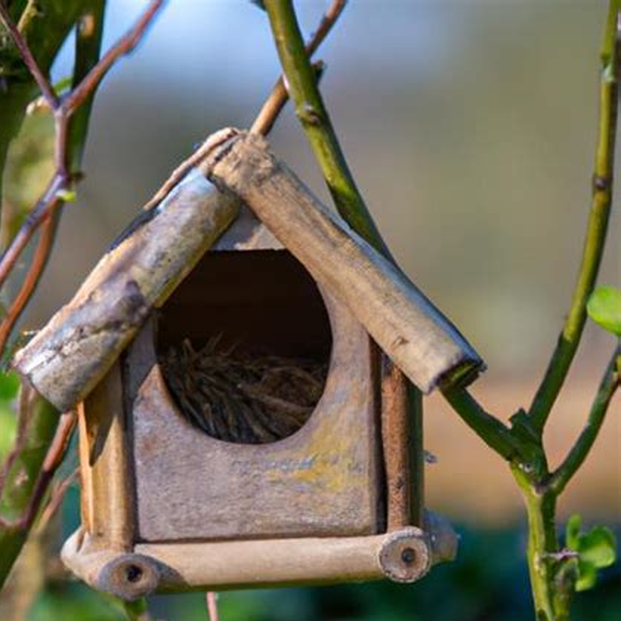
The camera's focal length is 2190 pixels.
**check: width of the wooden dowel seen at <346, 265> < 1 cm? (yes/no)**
no

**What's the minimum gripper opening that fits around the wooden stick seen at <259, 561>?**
about 1.6 cm

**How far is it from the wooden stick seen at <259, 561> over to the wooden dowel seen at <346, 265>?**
about 11.3 cm

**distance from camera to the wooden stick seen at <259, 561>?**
about 80.2 cm

